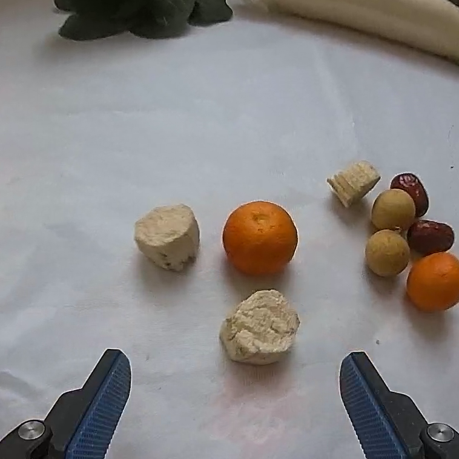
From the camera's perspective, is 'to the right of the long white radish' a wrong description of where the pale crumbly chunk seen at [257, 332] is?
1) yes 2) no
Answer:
1)
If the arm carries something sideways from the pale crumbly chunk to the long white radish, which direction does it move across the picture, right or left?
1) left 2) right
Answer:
2)
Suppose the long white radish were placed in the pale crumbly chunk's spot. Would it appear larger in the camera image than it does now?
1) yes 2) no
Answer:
1)
